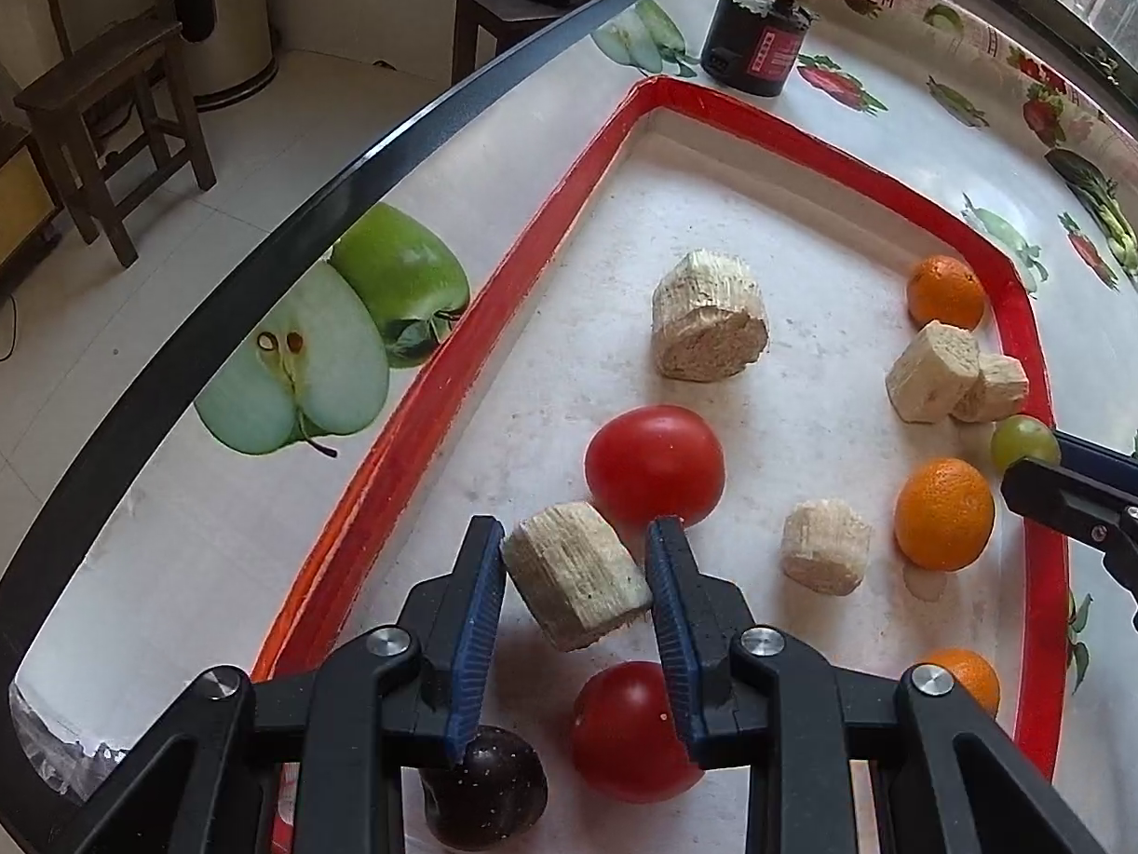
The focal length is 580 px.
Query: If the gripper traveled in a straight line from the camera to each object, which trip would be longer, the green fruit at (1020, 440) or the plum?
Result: the green fruit
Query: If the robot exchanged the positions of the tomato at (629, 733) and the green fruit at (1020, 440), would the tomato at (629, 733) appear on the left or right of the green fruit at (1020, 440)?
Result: right
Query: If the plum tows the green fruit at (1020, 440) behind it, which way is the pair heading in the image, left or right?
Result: left
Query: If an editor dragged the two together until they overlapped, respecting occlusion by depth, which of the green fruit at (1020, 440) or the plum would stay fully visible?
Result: the plum
